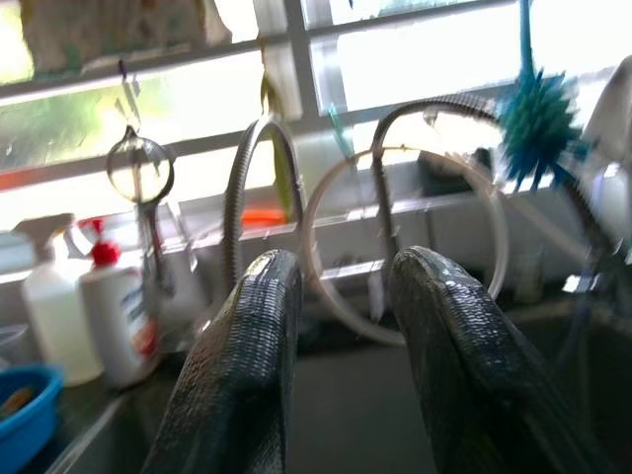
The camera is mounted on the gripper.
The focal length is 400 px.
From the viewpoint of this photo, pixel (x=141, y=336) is 452 millimetres away.
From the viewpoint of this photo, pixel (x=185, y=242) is 491 millimetres away.
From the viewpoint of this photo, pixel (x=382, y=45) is 487 millimetres away.
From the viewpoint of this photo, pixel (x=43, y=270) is 460 millimetres away.
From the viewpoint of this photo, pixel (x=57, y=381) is 362 millimetres away.
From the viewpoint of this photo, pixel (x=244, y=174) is 302 millimetres away.
